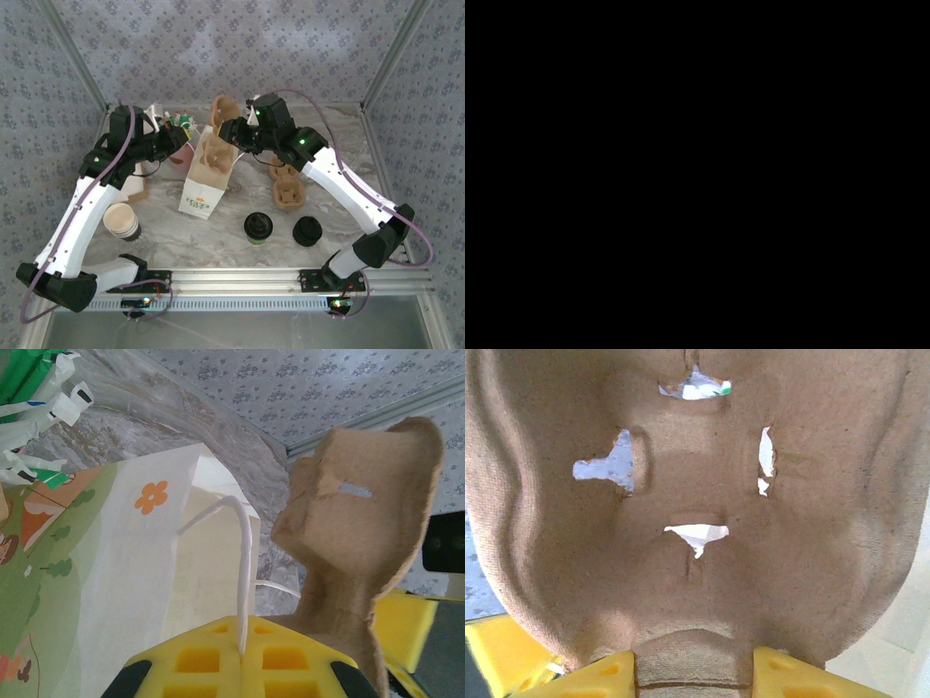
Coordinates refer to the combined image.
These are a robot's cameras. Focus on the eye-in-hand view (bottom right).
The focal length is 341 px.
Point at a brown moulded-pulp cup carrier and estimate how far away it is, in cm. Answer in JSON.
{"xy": [689, 451], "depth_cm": 11.1}
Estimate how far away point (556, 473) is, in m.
0.08
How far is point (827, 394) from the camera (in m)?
0.08
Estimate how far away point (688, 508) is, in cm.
11.5
